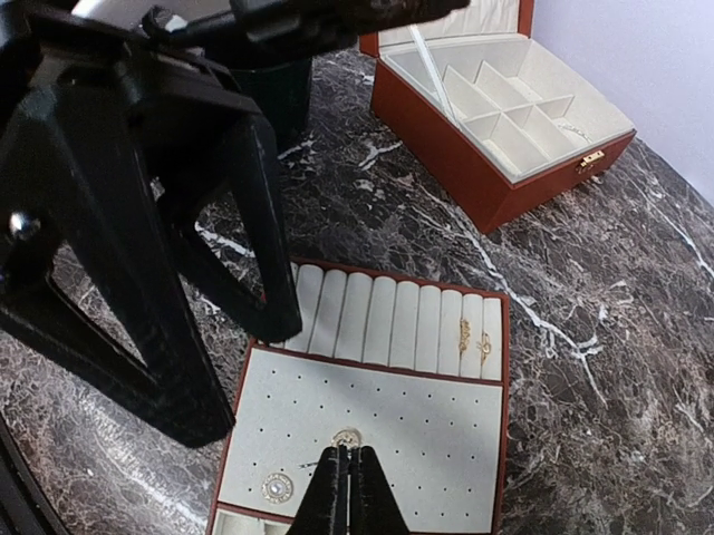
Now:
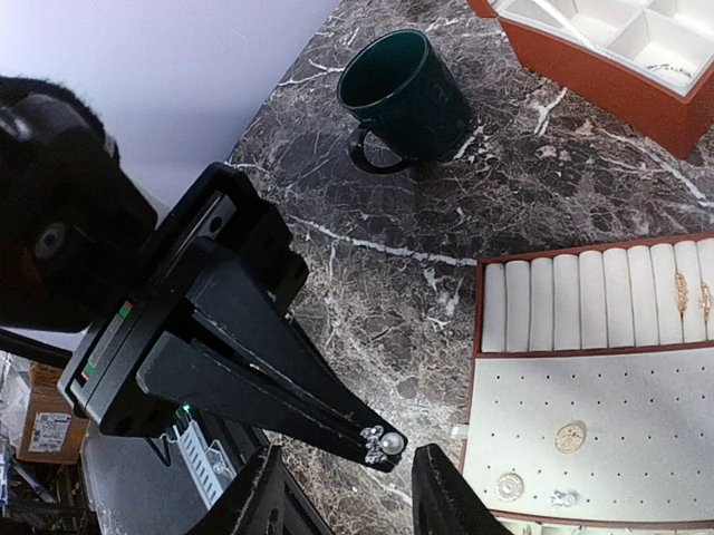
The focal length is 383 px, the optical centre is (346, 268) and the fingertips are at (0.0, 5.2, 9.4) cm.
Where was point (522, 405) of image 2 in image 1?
[296, 404]
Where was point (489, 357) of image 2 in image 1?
[267, 349]
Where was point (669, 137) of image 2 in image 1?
[480, 213]
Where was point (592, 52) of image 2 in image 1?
[449, 122]
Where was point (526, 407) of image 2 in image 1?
[299, 407]
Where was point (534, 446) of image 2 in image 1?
[306, 448]
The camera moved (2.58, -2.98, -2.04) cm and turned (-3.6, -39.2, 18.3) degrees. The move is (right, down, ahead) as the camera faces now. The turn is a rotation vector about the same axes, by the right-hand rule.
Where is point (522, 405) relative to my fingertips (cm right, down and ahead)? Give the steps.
Same point in image 1: (296, 404)
Lens distortion: too large to triangulate
Estimated depth ~ 18.4 cm
Right of the camera ~ 9.6 cm
Down from the camera ~ 7.4 cm
From the fingertips = (right, down, depth) - fingertips = (9.6, 7.4, 18.4) - (0.0, 5.2, 9.4) = (9.6, 2.2, 9.0) cm
Would closing now pinch that exact spot? no
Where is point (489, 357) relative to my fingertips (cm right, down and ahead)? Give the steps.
Same point in image 1: (267, 349)
Lens distortion: too large to triangulate
Estimated depth ~ 20.9 cm
Right of the camera ~ 8.3 cm
Down from the camera ~ 5.2 cm
From the fingertips = (right, down, depth) - fingertips = (8.3, 5.2, 20.9) - (0.0, 5.2, 9.4) = (8.3, 0.0, 11.5) cm
Would closing now pinch that exact spot? no
